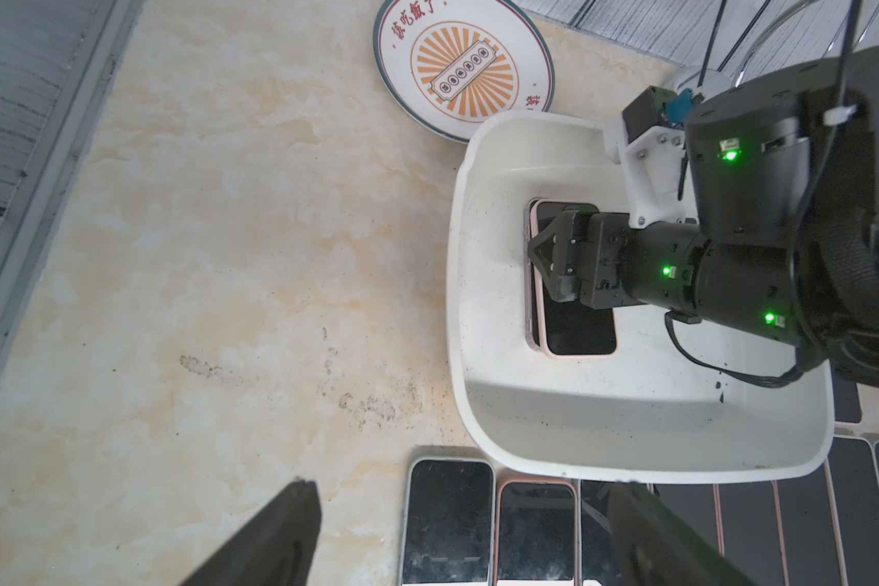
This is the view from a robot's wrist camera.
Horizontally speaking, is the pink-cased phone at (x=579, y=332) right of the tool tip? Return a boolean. true
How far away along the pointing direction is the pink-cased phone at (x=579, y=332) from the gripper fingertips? 22.1 centimeters
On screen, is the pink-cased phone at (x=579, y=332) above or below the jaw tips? above
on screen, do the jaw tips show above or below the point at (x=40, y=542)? above
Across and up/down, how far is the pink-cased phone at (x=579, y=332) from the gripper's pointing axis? right: 12.1 centimeters, then down: 9.4 centimeters
